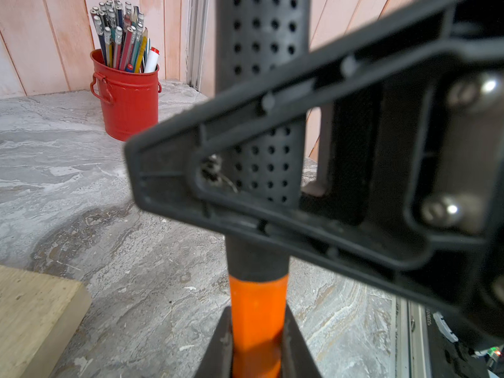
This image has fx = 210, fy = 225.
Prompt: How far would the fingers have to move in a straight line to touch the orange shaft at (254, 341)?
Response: approximately 2.2 cm

